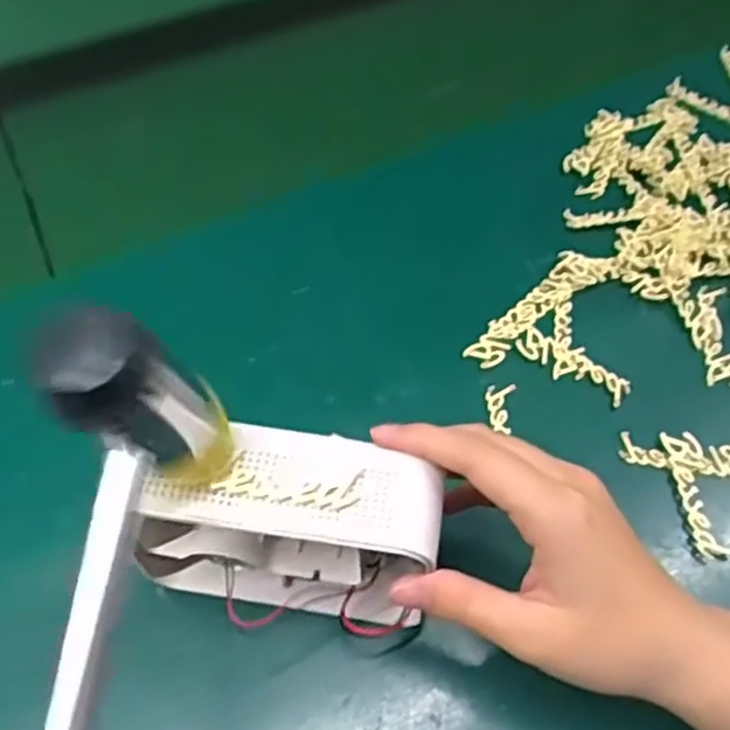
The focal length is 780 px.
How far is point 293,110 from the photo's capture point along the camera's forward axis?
0.53m

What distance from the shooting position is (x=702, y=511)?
36.4 centimetres

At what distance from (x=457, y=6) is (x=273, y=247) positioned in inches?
10.03

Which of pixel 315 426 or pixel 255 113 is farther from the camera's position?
pixel 255 113

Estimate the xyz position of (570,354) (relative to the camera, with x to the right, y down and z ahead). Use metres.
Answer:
(0.112, -0.006, 0.417)

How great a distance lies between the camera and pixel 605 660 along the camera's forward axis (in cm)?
26.2

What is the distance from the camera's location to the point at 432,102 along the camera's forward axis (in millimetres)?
526

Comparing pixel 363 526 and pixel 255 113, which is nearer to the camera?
pixel 363 526

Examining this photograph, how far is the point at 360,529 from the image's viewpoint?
0.27 metres

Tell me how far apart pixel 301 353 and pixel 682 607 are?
0.24 m

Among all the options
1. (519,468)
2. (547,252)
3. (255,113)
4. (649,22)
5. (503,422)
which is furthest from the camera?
(649,22)

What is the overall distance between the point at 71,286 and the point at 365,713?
0.30 metres

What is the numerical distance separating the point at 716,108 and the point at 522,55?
0.14 meters

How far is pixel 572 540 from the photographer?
10.41 inches

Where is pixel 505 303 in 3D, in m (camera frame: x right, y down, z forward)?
(0.079, -0.035, 0.438)

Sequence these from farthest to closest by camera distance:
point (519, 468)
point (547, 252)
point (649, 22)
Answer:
1. point (649, 22)
2. point (547, 252)
3. point (519, 468)

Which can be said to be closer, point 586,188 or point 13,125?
point 586,188

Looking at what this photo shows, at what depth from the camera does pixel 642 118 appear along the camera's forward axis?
51.6cm

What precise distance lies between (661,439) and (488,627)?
16.8 cm

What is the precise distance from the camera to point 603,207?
474 millimetres

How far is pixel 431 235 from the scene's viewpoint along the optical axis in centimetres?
46.8

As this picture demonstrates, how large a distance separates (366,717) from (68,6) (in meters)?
0.57

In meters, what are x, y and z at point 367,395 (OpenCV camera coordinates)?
(0.001, 0.016, 0.413)
